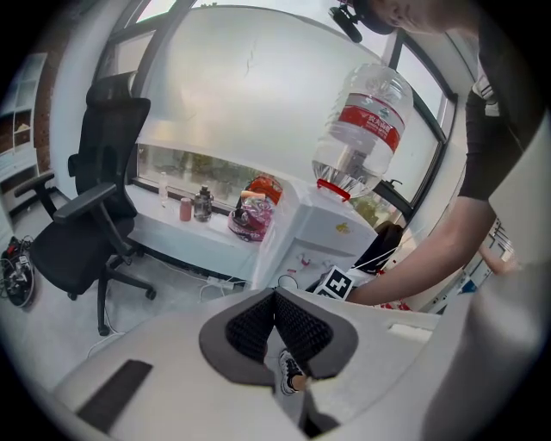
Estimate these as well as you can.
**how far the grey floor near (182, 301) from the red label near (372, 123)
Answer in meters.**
About 1.225 metres.

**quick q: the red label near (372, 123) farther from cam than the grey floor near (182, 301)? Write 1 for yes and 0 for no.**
0

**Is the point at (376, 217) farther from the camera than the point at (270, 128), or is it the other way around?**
The point at (376, 217).

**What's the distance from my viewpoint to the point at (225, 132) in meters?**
About 0.735 metres.

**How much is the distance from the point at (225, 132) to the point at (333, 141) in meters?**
About 0.737 metres.

